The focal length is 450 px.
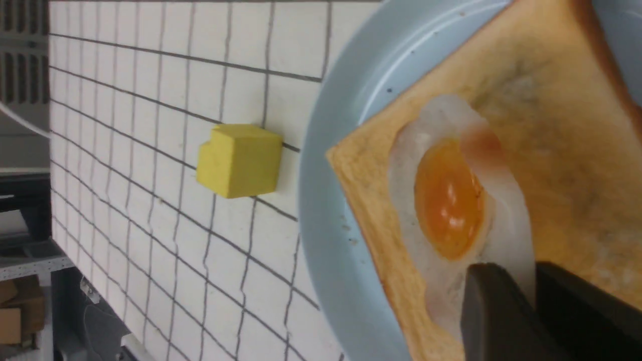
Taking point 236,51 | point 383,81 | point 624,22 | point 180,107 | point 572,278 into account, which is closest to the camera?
point 572,278

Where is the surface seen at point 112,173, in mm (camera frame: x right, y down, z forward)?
(-235, -16, 492)

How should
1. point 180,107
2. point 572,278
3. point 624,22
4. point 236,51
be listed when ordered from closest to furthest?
point 572,278
point 624,22
point 236,51
point 180,107

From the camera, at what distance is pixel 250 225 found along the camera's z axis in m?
0.308

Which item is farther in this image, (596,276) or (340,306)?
(340,306)

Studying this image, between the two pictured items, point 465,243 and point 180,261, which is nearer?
point 465,243

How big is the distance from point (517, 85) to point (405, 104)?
0.151ft

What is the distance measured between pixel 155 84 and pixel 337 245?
0.841 feet

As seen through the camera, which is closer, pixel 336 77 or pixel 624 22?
pixel 624 22

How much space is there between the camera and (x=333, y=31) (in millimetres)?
238

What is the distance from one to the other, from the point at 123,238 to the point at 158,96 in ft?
0.562

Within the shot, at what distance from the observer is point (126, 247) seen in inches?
18.72

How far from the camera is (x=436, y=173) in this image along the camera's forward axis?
0.152 m

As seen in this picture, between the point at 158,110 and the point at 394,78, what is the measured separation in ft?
0.863

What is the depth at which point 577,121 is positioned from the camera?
141 millimetres

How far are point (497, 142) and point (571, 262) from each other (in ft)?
0.170

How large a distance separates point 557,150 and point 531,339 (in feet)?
0.289

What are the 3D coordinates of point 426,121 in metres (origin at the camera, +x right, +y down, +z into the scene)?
(0.034, -0.024, 0.160)

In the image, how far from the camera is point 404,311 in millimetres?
195

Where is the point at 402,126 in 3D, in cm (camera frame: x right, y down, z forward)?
(2.9, -2.6, 18.6)

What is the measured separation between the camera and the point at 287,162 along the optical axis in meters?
0.274

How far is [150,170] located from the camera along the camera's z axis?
1.379 feet

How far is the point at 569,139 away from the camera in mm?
144
